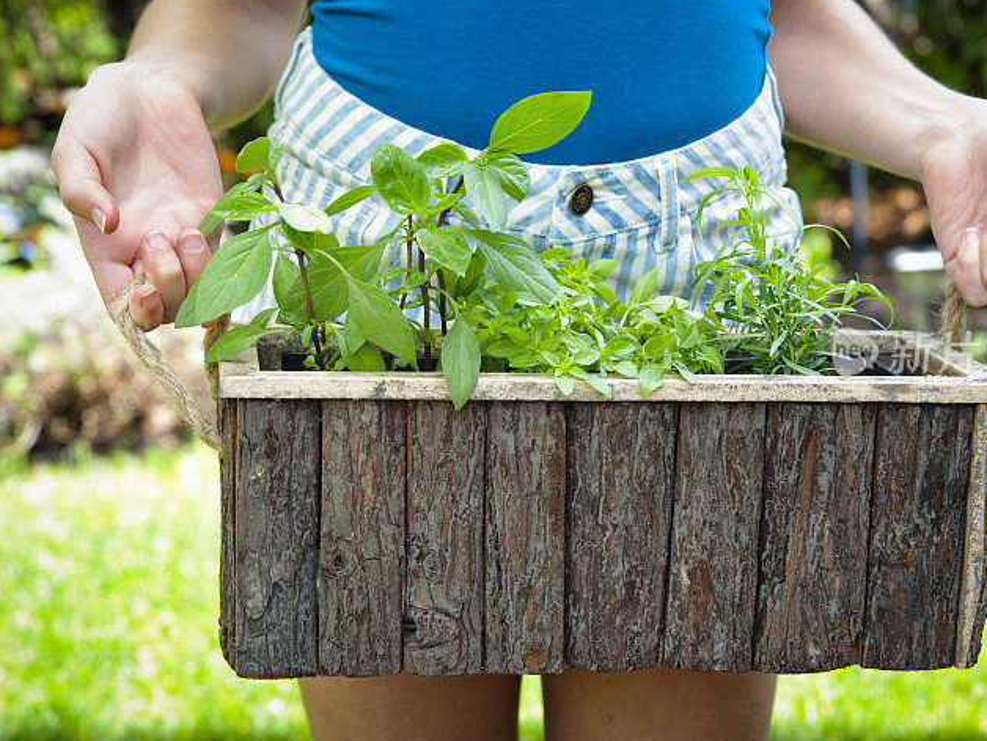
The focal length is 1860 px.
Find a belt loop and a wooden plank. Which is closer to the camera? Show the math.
Belt loop: pixel (668, 203), depth ≈ 107.1 cm
Wooden plank: pixel (623, 390), depth ≈ 93.2 cm
Compare the depths: 93.2 < 107.1
Answer: wooden plank
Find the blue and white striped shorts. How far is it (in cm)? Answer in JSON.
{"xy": [544, 217], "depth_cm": 105.5}
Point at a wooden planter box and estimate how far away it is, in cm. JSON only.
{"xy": [610, 521], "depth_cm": 95.1}
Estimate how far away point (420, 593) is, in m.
0.949
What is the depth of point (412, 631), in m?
0.950
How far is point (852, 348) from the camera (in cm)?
110.7
